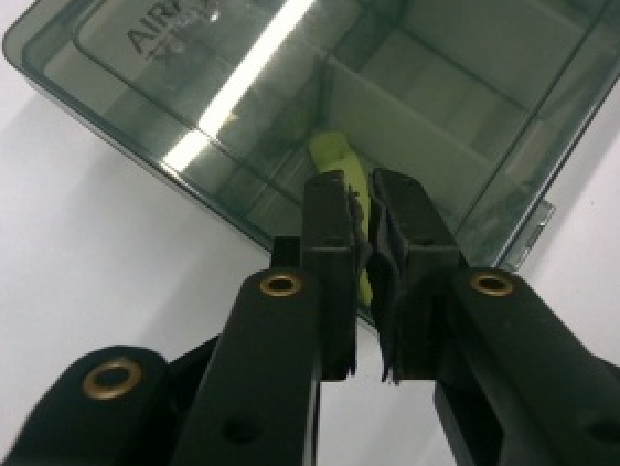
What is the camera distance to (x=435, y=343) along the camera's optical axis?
0.278 feet

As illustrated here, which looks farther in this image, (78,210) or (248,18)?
(78,210)

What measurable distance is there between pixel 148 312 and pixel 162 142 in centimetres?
6.1

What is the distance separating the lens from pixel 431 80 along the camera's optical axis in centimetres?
17.0

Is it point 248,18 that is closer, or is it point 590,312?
point 248,18

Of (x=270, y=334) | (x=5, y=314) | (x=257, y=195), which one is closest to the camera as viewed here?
(x=270, y=334)

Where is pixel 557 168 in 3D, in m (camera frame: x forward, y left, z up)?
(0.116, -0.061, 0.016)

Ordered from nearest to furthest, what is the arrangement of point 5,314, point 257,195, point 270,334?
point 270,334 → point 257,195 → point 5,314

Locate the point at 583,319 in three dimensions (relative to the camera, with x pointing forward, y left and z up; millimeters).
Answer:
(154, -90, -28)

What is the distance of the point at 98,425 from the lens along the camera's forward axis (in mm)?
56

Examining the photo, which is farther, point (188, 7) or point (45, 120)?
point (45, 120)

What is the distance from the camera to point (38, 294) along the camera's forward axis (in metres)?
0.154

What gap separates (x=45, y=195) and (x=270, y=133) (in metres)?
0.089

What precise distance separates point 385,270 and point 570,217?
10.3 cm

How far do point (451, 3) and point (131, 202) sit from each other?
0.122 metres

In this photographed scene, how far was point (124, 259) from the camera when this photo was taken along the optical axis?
15.7 centimetres

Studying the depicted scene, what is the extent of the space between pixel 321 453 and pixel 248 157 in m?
0.091

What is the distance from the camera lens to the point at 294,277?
0.080 metres

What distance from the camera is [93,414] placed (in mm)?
57

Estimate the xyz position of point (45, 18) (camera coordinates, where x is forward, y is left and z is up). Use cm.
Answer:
(12.4, 6.8, 5.5)

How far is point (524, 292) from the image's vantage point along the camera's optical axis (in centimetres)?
7.5

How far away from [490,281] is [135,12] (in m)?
0.112

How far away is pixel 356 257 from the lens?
3.44 inches
